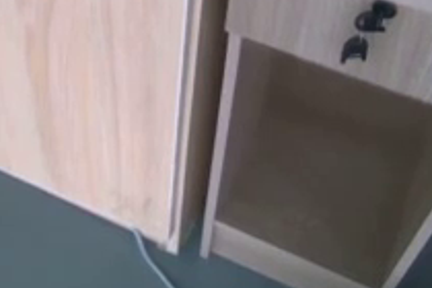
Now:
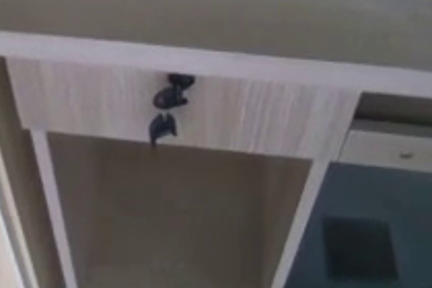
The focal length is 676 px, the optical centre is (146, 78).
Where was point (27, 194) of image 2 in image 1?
[203, 102]
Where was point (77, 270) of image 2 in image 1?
[220, 194]
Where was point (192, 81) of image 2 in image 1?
[394, 13]
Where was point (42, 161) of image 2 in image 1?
[228, 68]
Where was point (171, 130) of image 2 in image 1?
[361, 55]
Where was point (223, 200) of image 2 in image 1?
[368, 179]
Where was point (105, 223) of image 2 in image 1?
[252, 167]
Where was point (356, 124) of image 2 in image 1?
out of view
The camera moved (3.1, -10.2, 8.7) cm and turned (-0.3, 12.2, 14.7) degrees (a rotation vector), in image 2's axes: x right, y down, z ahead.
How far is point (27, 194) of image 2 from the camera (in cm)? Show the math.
In image 1: (203, 102)
Lens distortion: small
With the camera's turn undone = (203, 102) rotated by (0.3, -12.2, -14.7) degrees = (64, 102)
Disparity in y = 102 - 194 = -92 px
Pixels from centre = 102 - 78 = 24 px
Depth = (focal length · move down - pixels from centre · move ahead) / disparity = (676 · (-10.2) - 24 · 8.7) / (-92) = (-6895.2 - 208.8) / (-92) = -7104 / (-92) = 77.2 cm
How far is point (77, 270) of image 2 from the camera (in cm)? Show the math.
In image 1: (220, 194)
Lens distortion: small
With the camera's turn undone = (220, 194) rotated by (0.3, -12.2, -14.7) degrees = (104, 186)
Disparity in y = 186 - 270 = -84 px
Pixels from centre = 186 - 78 = 108 px
Depth = (focal length · move down - pixels from centre · move ahead) / disparity = (676 · (-10.2) - 108 · 8.7) / (-84) = (-6895.2 - 939.6) / (-84) = -7834.8 / (-84) = 93.3 cm
